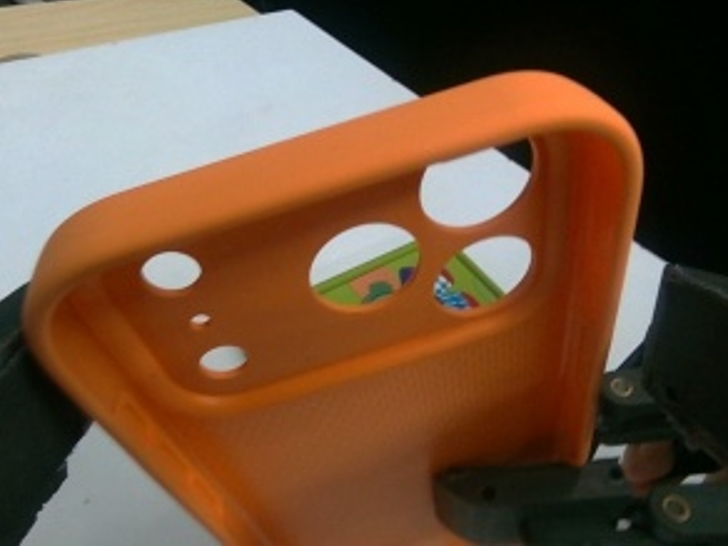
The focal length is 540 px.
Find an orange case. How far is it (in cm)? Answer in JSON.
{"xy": [400, 390], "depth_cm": 9.0}
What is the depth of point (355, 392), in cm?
8.8
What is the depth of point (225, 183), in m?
0.06
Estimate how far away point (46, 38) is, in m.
0.39
